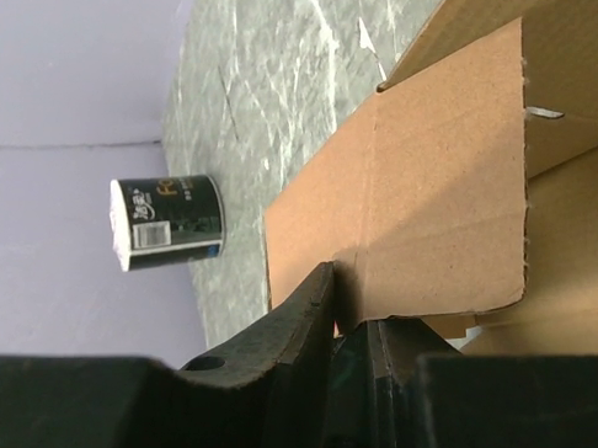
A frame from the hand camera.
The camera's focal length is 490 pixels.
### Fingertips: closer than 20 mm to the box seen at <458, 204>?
No

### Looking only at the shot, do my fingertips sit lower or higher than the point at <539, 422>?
Higher

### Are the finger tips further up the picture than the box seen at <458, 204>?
No

